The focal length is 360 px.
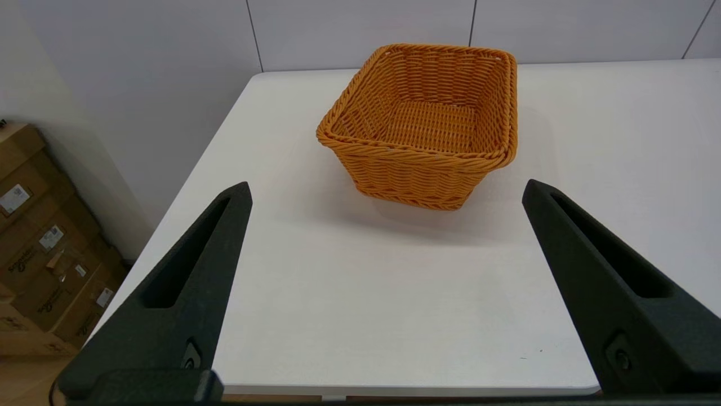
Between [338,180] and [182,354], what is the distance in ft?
1.248

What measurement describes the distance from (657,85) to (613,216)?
0.379m

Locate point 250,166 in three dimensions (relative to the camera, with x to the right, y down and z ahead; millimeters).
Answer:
(-151, -54, 472)

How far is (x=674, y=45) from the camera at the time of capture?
2.167 ft

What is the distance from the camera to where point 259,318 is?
30.7cm

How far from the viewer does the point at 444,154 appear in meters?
0.322

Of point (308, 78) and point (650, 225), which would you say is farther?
point (308, 78)

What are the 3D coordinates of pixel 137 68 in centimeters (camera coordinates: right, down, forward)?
(-44.9, -27.4, 70.9)

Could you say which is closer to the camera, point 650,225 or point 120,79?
point 650,225

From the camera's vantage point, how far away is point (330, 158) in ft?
1.573

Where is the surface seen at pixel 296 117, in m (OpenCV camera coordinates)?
(-0.109, -0.140, 0.563)

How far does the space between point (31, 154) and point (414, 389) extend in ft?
3.547

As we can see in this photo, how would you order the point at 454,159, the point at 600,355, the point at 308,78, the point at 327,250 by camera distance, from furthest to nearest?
the point at 308,78, the point at 327,250, the point at 454,159, the point at 600,355

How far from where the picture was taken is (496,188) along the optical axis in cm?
42.5

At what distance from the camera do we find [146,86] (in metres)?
0.733

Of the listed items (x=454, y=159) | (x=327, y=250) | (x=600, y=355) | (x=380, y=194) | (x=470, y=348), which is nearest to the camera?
(x=600, y=355)

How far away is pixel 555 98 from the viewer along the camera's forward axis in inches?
22.92

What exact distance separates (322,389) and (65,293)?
3.623 feet

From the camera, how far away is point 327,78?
0.665 m

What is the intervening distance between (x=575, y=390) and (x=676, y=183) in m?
0.309

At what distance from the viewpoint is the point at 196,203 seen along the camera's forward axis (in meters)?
0.421

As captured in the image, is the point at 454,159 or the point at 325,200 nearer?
the point at 454,159
